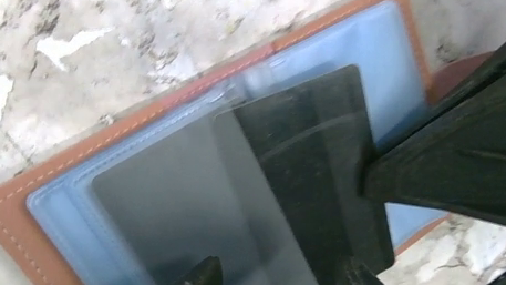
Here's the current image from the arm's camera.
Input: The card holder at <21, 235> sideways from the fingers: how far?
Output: Left by 0.07 metres.
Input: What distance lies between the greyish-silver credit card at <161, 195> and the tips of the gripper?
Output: 0.04 metres.
